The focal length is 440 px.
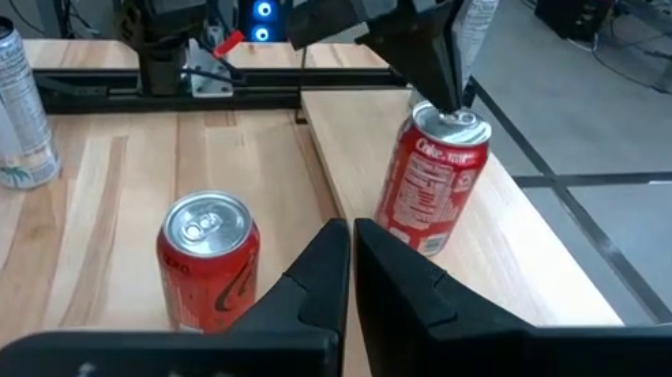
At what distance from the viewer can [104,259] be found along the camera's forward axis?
38.3cm

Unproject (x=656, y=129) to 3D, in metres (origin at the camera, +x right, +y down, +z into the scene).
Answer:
(1.705, -0.314, 2.403)

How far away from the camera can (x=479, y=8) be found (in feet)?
1.443

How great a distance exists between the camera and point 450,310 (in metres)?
0.065

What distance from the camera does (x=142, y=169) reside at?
0.467 metres

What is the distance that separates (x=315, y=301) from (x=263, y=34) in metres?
2.076

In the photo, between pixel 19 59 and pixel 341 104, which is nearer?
pixel 19 59

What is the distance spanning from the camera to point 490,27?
10.126 feet

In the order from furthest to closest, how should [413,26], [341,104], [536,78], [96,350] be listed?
1. [536,78]
2. [341,104]
3. [413,26]
4. [96,350]

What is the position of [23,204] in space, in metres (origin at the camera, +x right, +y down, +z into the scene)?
(-0.298, 0.016, 0.409)

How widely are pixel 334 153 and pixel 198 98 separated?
201 millimetres

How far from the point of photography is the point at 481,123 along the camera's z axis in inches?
12.62

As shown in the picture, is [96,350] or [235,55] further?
[235,55]

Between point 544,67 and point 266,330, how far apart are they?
121.56 inches

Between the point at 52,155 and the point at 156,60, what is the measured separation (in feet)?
0.518

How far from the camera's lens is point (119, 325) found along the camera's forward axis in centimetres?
34.4

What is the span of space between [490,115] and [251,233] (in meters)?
2.186

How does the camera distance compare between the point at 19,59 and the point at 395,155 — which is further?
the point at 19,59

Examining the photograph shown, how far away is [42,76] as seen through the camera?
489mm

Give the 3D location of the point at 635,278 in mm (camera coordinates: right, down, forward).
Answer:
(1050, 314, 1605)

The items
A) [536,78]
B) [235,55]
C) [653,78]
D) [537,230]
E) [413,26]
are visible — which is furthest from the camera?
[653,78]

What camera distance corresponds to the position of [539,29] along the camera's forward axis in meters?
3.201

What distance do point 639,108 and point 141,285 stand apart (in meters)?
2.940
